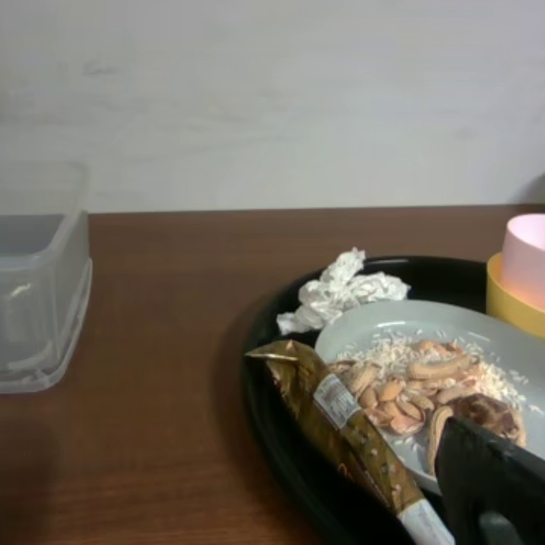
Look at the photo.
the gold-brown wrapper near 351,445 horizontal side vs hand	Right.
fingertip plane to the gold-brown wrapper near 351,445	13 centimeters.
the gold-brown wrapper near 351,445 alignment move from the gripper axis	Right: 8 centimeters; down: 14 centimeters.
